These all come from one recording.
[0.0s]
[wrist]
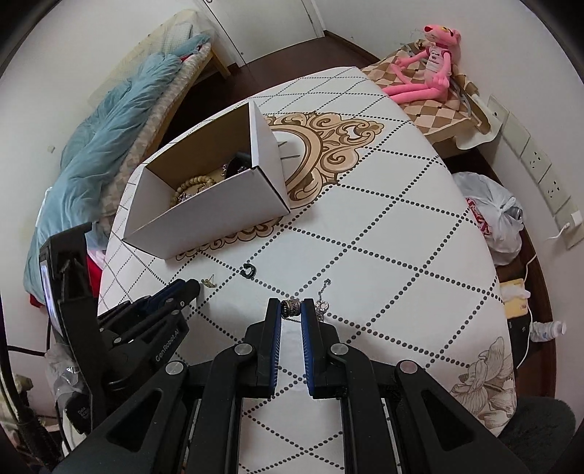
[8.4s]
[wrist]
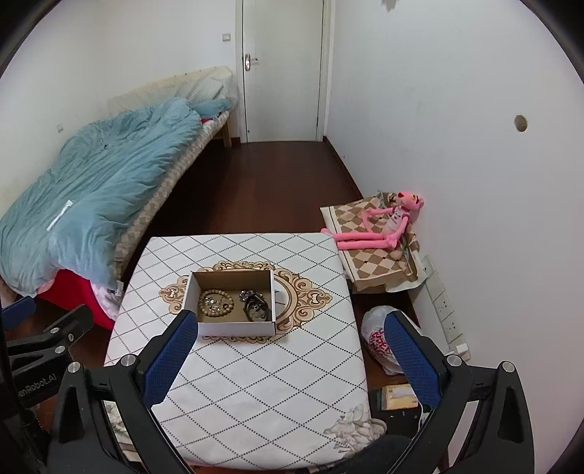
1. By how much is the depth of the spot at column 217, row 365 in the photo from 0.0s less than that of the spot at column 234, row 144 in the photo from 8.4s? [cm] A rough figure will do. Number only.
227
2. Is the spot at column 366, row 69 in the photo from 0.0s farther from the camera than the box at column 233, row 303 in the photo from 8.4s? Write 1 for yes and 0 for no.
1
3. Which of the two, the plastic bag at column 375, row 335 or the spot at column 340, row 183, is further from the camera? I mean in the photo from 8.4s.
spot at column 340, row 183
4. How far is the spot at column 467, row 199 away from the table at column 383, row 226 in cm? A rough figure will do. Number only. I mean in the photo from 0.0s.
44
